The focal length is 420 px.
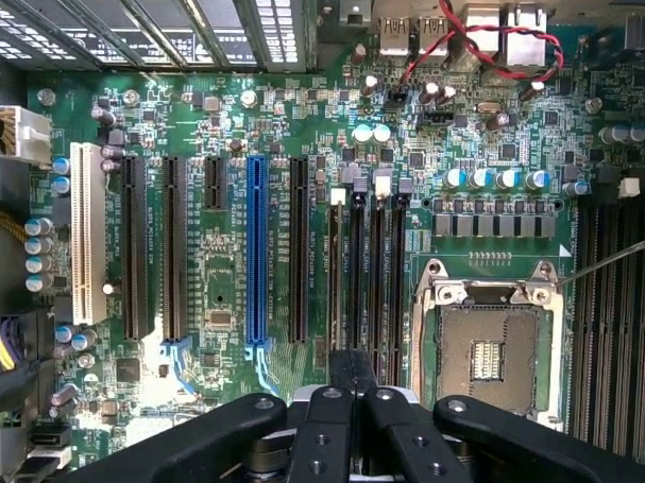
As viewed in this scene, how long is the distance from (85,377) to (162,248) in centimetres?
7.9

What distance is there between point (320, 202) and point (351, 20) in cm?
8.3

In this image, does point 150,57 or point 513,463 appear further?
point 150,57

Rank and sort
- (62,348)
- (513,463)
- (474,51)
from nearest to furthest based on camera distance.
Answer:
(513,463), (474,51), (62,348)

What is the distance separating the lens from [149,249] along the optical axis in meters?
0.21

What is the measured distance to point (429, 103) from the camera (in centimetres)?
20.8

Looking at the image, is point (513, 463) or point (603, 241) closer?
point (513, 463)

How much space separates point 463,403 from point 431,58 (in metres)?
0.16

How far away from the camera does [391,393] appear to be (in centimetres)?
11.5

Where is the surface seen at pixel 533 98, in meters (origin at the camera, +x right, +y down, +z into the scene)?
(0.106, -0.072, 0.211)

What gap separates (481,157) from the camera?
0.21 m

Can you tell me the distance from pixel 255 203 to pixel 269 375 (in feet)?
0.29

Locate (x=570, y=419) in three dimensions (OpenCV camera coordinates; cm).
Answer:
(12.9, 9.3, 21.7)

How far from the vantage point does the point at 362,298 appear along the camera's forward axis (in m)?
0.21

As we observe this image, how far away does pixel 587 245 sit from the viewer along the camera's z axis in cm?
21.1

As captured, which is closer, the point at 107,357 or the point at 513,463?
the point at 513,463

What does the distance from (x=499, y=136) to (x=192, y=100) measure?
0.508ft

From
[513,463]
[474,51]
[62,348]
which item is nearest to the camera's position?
[513,463]

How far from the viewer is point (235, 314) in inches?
8.37

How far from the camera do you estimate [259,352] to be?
0.658ft

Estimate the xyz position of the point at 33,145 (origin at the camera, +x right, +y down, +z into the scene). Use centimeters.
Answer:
(-13.6, -4.5, 19.2)

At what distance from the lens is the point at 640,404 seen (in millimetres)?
215

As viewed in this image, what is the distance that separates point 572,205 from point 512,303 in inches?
2.29
